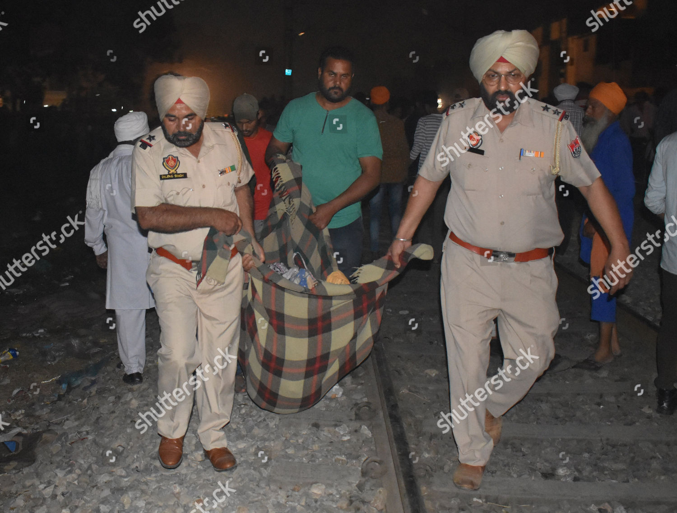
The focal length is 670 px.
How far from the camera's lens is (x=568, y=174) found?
3766 millimetres

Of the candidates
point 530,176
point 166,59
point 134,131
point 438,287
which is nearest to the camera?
point 530,176

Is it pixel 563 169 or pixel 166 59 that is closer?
pixel 563 169

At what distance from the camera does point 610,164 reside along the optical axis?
17.8 feet

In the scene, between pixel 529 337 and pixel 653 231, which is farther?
pixel 653 231

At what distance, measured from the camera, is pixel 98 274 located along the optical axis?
995cm

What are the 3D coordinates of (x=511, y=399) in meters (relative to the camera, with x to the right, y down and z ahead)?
(1.09, 0.90, 4.21)

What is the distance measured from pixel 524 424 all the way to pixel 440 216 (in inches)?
185

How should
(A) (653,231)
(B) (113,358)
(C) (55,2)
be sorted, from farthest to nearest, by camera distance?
(C) (55,2) > (A) (653,231) > (B) (113,358)

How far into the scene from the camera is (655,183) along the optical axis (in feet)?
15.4

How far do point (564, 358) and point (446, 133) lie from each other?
10.5 feet

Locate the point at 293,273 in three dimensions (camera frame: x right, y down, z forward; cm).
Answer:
(-30, 11, 444)

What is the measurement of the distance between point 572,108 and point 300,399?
512 cm

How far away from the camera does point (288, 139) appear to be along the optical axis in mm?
5363

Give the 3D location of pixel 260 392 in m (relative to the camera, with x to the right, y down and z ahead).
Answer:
(-0.53, 0.93, 4.55)

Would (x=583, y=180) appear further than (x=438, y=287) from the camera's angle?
No

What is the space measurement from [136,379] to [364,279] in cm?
246

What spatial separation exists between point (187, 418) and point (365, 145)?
2435 mm

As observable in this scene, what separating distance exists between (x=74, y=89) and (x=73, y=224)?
28966 millimetres

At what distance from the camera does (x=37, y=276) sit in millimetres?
9734

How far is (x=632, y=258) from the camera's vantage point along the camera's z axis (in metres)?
6.75

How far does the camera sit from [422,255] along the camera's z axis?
4.25 m

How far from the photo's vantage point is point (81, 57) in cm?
3031
